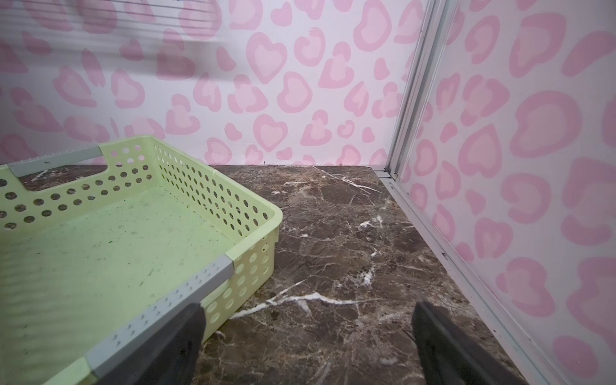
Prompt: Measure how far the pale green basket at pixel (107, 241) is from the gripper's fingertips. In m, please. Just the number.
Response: 0.302

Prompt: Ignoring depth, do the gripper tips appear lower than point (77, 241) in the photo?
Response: yes

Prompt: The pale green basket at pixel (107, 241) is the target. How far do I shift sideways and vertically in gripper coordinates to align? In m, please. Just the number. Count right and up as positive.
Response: [-0.249, -0.082]

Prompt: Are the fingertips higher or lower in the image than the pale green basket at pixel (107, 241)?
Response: lower

